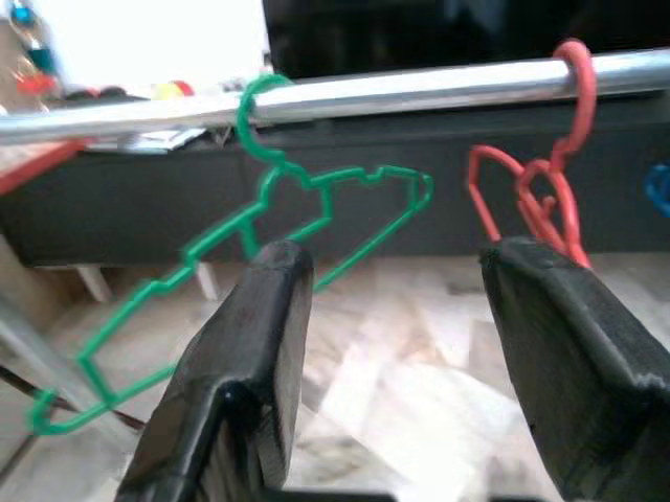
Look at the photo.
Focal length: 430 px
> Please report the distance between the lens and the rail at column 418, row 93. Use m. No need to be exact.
0.19
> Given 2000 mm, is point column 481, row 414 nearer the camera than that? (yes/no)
yes
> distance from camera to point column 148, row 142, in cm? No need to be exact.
92
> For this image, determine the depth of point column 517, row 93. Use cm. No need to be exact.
19
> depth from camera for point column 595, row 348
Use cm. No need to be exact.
6
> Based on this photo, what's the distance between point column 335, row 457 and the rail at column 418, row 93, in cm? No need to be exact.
88
